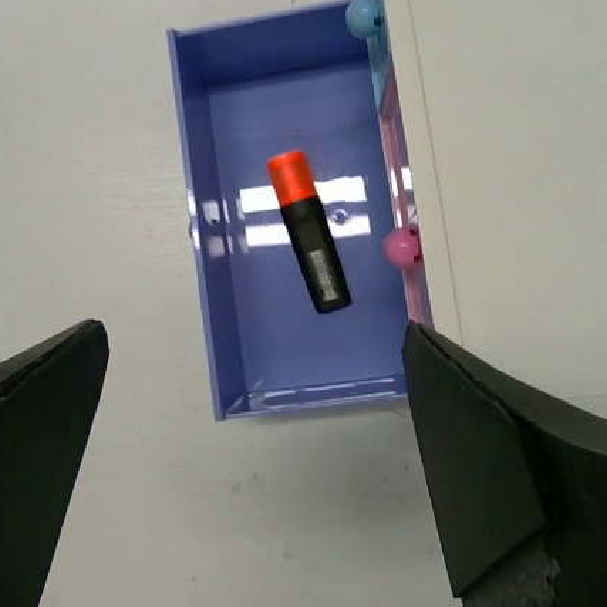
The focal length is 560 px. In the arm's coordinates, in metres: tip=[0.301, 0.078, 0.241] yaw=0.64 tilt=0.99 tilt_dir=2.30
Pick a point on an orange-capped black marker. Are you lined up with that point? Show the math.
Orange-capped black marker: at (292, 174)
Going straight down, the gripper lands at: (310, 330)
Error right in the image ≈ -0.011 m
Error up in the image ≈ 0.101 m
Image right, in the arm's axes = (cos(yaw), sin(yaw)) = (cos(0.64), sin(0.64)) = (0.802, 0.597)
Image up, in the arm's axes = (-sin(yaw), cos(yaw)) = (-0.597, 0.802)
Move = error right · image right + error up · image up = -0.011 · (0.802, 0.597) + 0.101 · (-0.597, 0.802) = (-0.069, 0.074) m
Goal = tip + move = (0.301, 0.078) + (-0.069, 0.074) = (0.232, 0.152) m
Length of the move = √((-0.069)² + 0.074²) = 0.101 m
Lined up (within 0.02 m)? 0.101 ≥ 0.02, so no
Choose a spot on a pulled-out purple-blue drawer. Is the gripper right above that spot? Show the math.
Pulled-out purple-blue drawer: at (272, 84)
Going straight down, the gripper lands at: (310, 330)
Error right in the image ≈ -0.028 m
Error up in the image ≈ 0.169 m
Image right, in the arm's axes = (cos(yaw), sin(yaw)) = (cos(0.64), sin(0.64)) = (0.802, 0.597)
Image up, in the arm's axes = (-sin(yaw), cos(yaw)) = (-0.597, 0.802)
Move = error right · image right + error up · image up = -0.028 · (0.802, 0.597) + 0.169 · (-0.597, 0.802) = (-0.123, 0.119) m
Goal = tip + move = (0.301, 0.078) + (-0.123, 0.119) = (0.178, 0.197) m
Length of the move = √((-0.123)² + 0.119²) = 0.171 m
Lined up (within 0.02 m)? 0.171 ≥ 0.02, so no
